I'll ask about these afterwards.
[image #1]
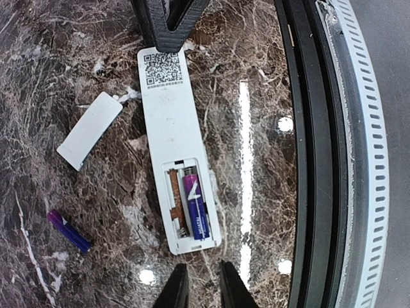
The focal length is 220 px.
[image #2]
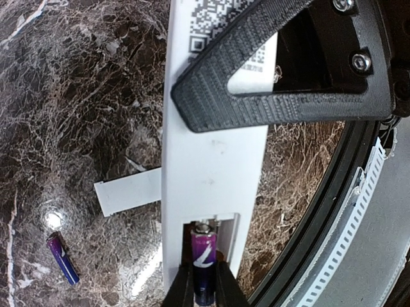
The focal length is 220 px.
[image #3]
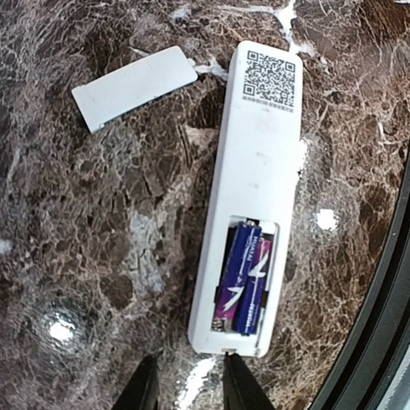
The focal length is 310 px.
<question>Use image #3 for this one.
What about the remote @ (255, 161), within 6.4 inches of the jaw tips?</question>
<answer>yes</answer>
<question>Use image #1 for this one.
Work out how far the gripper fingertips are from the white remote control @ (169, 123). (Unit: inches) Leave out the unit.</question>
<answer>3.6</answer>
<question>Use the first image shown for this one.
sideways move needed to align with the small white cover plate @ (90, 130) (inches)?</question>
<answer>left by 3.4</answer>
